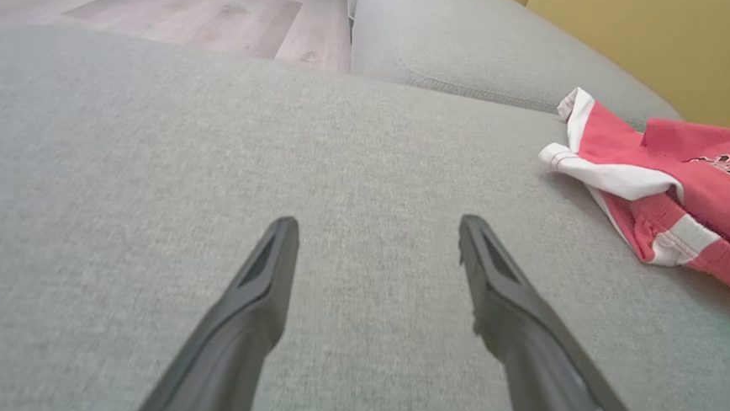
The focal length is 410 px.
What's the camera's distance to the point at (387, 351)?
Around 164 mm.
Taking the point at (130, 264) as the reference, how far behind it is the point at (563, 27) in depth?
I'd say 1050 mm.
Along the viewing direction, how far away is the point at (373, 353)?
Roughly 163 mm.
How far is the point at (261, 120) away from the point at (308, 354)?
Roughly 174 mm in a straight line.
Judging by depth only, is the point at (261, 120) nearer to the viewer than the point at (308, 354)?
No
